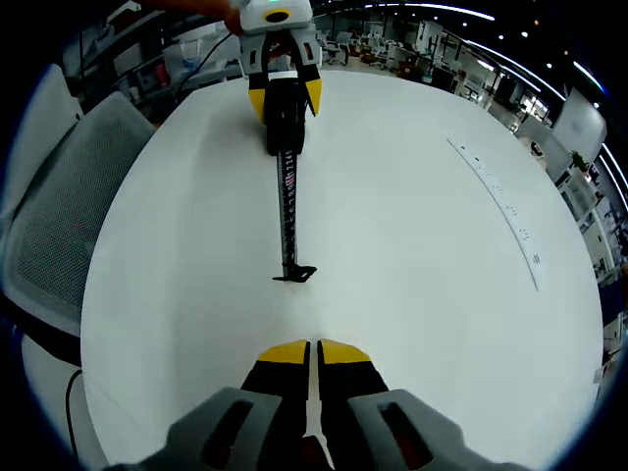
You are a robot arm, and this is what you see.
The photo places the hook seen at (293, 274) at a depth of 15.5 cm.
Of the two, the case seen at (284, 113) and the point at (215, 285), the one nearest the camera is the point at (215, 285).
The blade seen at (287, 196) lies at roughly 19.3 cm from the camera.
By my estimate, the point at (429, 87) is 52.2 cm from the camera.
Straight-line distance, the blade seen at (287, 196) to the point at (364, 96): 34.5 cm.
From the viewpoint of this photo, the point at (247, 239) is 17.2 cm away.
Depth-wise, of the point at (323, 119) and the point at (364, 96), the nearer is the point at (323, 119).
